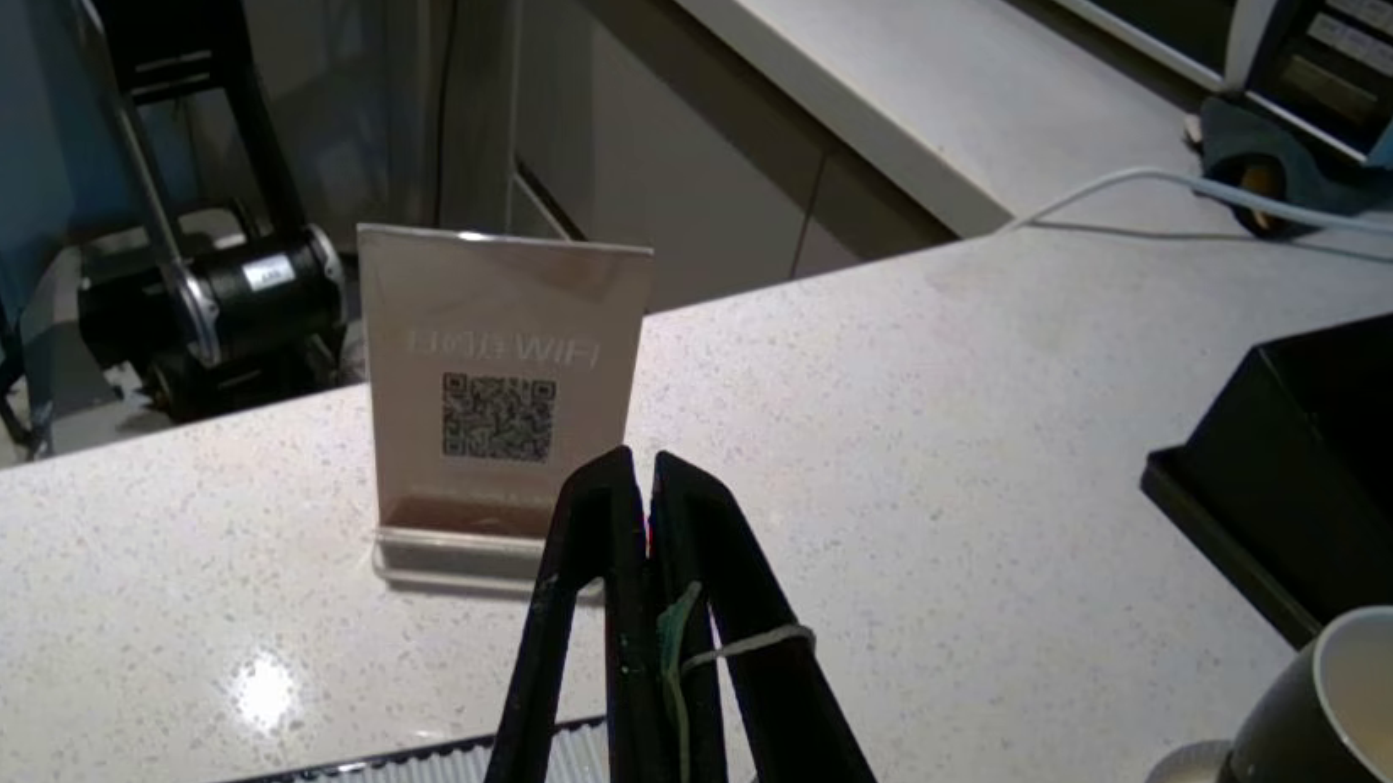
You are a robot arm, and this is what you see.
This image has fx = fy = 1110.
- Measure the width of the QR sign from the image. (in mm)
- 43 mm
